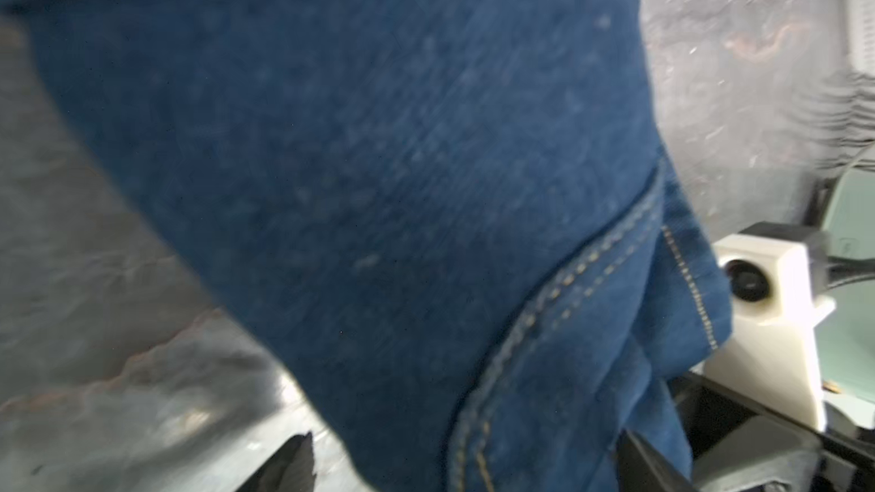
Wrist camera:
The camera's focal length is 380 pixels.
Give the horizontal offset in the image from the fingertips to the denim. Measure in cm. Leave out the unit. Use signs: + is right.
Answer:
-1.3
